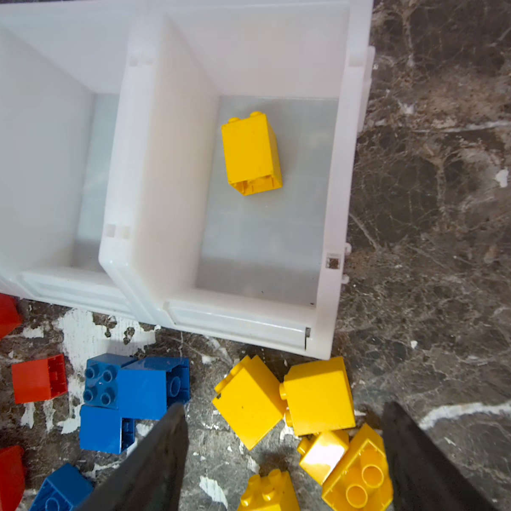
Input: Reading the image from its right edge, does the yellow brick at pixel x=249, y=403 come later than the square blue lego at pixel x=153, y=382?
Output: no
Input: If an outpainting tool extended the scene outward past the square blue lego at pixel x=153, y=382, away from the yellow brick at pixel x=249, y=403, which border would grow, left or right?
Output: left
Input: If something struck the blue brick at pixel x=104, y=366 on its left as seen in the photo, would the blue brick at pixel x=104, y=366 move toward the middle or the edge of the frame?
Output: the middle
